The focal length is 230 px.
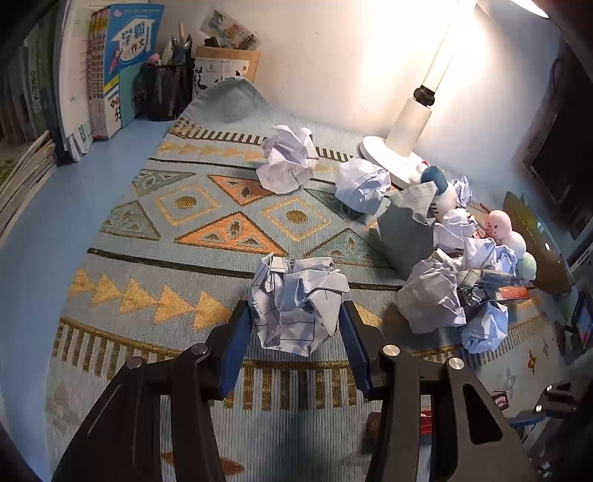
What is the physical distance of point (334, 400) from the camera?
11.2 centimetres

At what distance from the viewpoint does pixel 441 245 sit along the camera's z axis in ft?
0.707

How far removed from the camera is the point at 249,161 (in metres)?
0.237

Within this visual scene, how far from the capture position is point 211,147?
0.791 feet

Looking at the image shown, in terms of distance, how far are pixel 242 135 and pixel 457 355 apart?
1.142ft

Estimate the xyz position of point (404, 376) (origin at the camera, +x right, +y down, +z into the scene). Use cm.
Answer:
(3.6, 4.2, 6.0)

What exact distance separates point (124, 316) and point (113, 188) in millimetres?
139

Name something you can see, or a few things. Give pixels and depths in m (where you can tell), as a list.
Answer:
- patterned cloth [185,230]: 0.162 m
- crumpled paper ball [297,303]: 0.108 m
- mesh pen holder [162,93]

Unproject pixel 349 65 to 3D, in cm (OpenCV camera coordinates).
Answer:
(9.1, -29.9, 27.8)

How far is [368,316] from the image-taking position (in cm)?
15.4

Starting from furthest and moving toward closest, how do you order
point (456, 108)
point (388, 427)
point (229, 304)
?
point (456, 108) → point (229, 304) → point (388, 427)

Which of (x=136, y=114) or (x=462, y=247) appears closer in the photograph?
(x=462, y=247)

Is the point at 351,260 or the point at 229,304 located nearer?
the point at 229,304

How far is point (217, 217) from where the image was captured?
0.178 m

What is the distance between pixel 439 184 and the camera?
23.1 centimetres

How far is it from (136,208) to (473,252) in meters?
0.301

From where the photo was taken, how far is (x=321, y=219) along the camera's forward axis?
20.5 cm

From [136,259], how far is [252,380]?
11.5 cm
